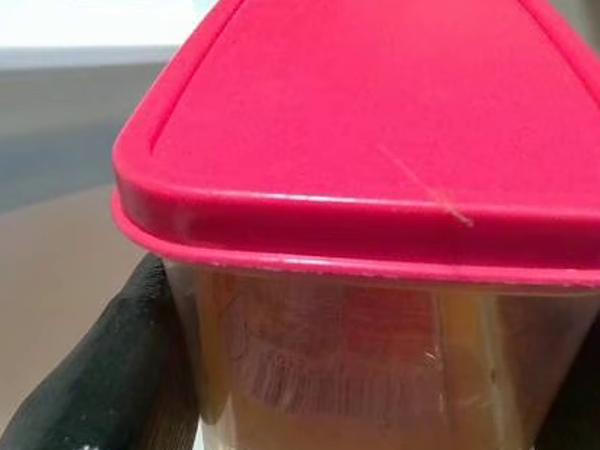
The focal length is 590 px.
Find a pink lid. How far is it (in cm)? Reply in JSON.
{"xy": [409, 126], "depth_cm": 7.0}
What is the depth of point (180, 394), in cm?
7.8
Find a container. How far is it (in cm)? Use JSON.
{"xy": [396, 185], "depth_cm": 5.9}
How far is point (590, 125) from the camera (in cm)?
7.0
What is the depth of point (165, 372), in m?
0.071
